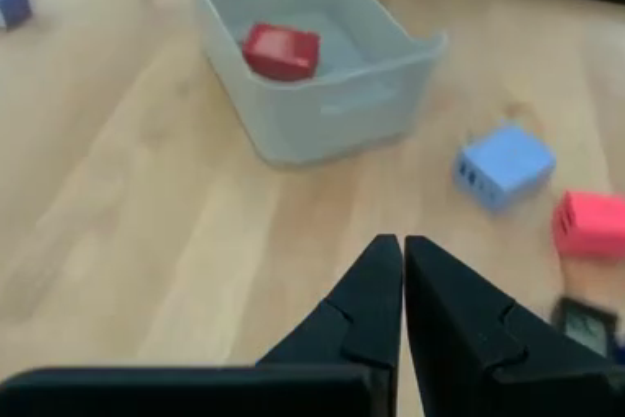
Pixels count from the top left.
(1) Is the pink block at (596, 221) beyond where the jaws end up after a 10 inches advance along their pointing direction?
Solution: No
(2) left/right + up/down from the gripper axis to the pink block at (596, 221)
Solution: Right 14.1 centimeters; down 9.2 centimeters
